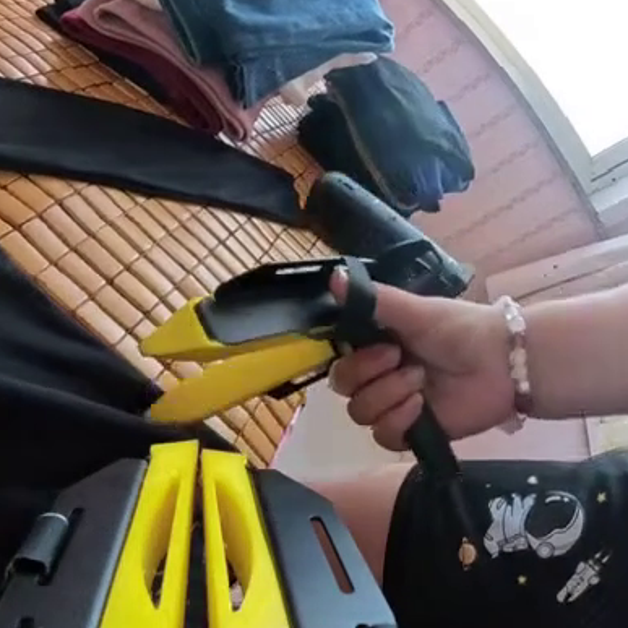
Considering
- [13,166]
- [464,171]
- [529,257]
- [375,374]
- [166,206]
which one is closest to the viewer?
[375,374]

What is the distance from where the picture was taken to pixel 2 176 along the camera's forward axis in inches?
11.86

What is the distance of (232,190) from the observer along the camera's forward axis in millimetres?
492

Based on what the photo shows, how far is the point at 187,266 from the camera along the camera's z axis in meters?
0.390

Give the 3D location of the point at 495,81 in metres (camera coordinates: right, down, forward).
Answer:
(0.596, -0.759, 1.380)

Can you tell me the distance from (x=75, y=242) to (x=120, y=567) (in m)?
0.305

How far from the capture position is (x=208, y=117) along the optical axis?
512 mm

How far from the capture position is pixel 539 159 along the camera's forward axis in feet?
4.791

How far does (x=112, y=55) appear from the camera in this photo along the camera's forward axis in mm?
476

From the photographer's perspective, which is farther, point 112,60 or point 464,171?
point 464,171

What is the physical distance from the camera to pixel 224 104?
19.61 inches

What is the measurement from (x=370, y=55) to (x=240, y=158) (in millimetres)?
253

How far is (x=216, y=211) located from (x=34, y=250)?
0.685 ft

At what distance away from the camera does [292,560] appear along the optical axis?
78mm

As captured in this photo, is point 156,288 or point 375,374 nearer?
point 375,374

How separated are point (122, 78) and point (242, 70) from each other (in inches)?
5.80

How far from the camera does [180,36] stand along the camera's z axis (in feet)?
1.466

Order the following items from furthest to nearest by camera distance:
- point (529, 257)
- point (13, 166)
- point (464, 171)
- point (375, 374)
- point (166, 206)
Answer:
point (529, 257) > point (464, 171) > point (166, 206) > point (13, 166) > point (375, 374)

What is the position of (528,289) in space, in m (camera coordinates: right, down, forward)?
(0.754, -0.117, 1.579)

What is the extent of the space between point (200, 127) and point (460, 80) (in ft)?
3.961

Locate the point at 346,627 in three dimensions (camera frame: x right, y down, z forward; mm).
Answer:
(8, 52, 65)

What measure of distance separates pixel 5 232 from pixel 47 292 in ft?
0.188

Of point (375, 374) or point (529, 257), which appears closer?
point (375, 374)
